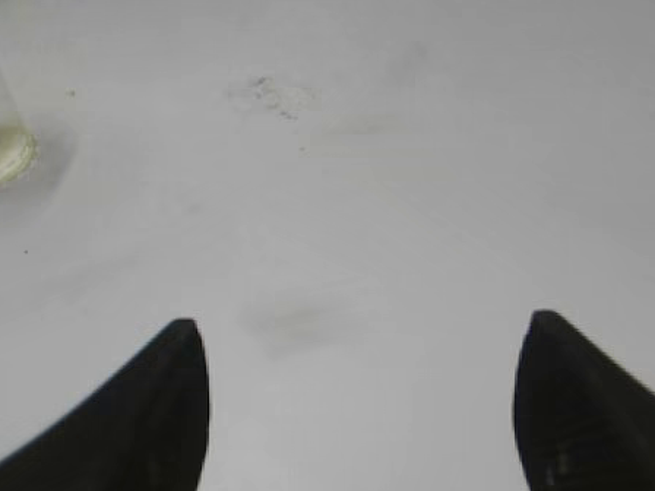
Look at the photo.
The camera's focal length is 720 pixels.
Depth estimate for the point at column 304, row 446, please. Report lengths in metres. Along the camera's viewing axis, the point at column 304, row 446 is 0.347 m out.
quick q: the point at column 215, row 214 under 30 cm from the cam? no
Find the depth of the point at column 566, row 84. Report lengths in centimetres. Along the camera's viewing axis, the point at column 566, row 84 is 46.9 cm out.
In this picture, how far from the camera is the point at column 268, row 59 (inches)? The range from the camera to the point at column 268, row 59 is 20.1 in.
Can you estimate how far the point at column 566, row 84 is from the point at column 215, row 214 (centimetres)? The straight-line distance between the point at column 215, row 214 and the point at column 566, row 84 is 24.6 cm.
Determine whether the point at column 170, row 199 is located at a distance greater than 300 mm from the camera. yes
